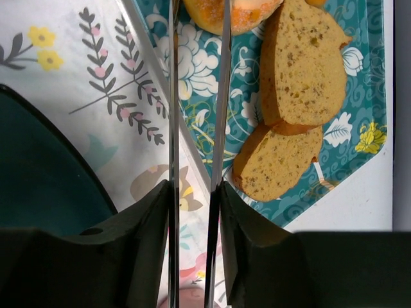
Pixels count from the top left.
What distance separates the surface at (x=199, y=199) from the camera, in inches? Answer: 10.1 in
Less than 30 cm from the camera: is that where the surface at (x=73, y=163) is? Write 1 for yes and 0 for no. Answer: 1
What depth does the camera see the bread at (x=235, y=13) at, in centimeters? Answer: 18.2 cm
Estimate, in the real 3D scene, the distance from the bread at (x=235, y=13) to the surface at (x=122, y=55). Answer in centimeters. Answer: 8.9 cm
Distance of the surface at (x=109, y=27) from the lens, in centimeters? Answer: 18.0 cm
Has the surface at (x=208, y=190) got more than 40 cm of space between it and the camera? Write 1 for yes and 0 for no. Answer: 0
